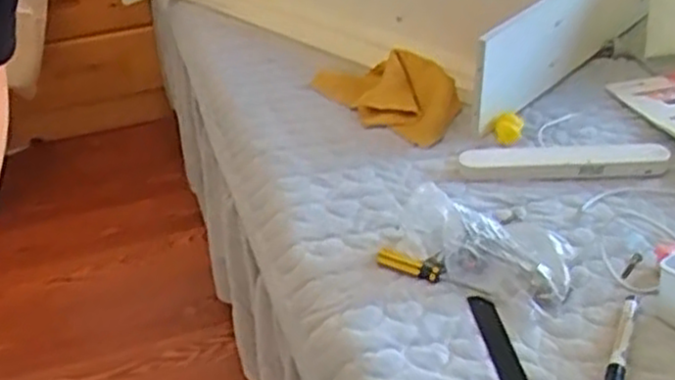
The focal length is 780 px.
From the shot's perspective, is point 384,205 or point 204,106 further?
point 204,106

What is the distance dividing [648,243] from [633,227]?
1.25 inches

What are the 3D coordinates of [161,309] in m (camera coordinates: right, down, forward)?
(-0.319, 0.217, 1.410)

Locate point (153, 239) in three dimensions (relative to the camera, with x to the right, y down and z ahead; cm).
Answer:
(-36.8, 9.9, 156.2)

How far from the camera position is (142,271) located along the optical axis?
1.516m

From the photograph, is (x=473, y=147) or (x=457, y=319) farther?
(x=473, y=147)

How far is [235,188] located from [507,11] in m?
0.438

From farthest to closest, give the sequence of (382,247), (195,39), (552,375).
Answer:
(195,39) > (382,247) > (552,375)

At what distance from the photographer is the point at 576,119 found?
1019 mm

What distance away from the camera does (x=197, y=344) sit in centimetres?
131.2

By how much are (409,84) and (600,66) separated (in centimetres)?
29.8

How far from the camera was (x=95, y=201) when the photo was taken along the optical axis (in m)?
1.651

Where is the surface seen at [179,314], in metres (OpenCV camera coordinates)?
(-0.279, 0.221, 1.380)

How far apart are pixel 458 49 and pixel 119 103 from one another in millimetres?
903

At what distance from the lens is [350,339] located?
2.328ft

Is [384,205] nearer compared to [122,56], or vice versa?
[384,205]

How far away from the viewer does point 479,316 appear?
2.450ft

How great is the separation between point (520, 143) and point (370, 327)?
39.8 cm

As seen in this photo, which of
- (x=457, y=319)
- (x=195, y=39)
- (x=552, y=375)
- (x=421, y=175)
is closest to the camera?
(x=552, y=375)

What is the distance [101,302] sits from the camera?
1.465m

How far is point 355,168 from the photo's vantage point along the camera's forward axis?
3.158 ft

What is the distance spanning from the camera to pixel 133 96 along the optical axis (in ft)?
5.806

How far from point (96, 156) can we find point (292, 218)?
3.172ft
